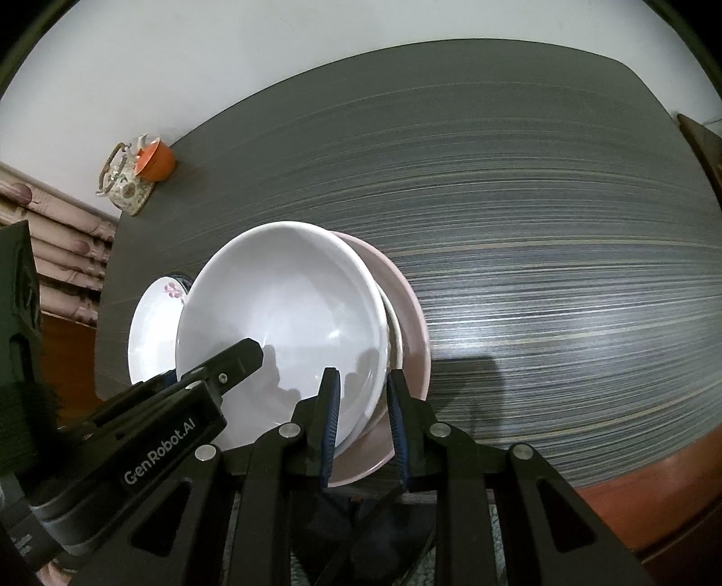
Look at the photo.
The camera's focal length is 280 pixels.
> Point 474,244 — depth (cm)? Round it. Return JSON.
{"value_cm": 19}
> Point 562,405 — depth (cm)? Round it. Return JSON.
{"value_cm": 14}
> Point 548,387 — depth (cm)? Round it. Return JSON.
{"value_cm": 15}
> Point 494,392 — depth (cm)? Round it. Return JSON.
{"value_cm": 16}
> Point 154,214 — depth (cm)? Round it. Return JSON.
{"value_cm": 38}
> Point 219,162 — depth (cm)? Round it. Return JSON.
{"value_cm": 33}
